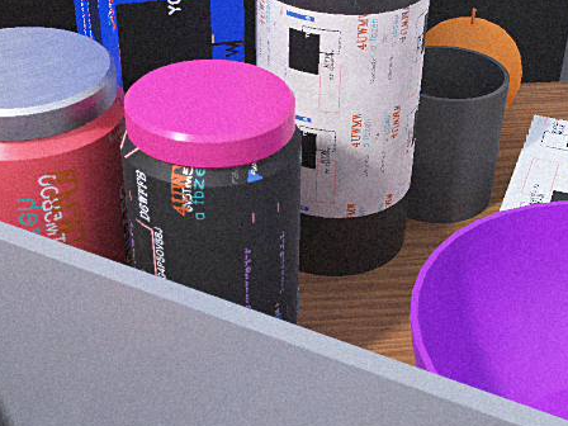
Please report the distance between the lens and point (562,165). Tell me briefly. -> 60.3 cm, roughly.
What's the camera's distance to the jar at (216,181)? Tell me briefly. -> Maybe 39.4 cm.
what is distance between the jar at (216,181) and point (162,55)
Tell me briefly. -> roughly 13.0 cm
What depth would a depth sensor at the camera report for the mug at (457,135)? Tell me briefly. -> Roughly 57.1 cm from the viewpoint.
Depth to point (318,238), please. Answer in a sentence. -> The camera is 54.8 cm from point (318,238).
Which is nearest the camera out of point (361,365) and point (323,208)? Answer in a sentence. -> It's point (361,365).
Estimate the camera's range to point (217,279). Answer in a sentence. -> It's about 42.0 cm away.
